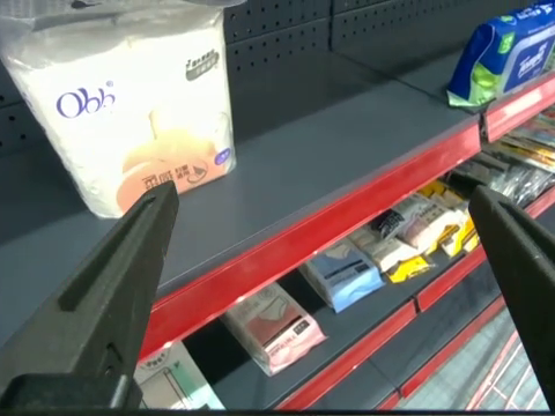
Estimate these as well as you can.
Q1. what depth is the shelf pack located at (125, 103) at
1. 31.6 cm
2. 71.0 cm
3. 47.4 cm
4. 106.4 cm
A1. 1

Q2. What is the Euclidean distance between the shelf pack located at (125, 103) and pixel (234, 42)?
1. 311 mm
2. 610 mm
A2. 1

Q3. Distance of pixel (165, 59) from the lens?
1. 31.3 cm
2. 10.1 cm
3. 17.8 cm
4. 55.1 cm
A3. 1

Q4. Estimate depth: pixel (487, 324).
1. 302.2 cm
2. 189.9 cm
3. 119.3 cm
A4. 3

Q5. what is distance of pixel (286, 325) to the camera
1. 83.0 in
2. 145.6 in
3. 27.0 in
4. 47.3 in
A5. 3

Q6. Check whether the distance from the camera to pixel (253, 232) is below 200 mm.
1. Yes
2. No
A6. 2

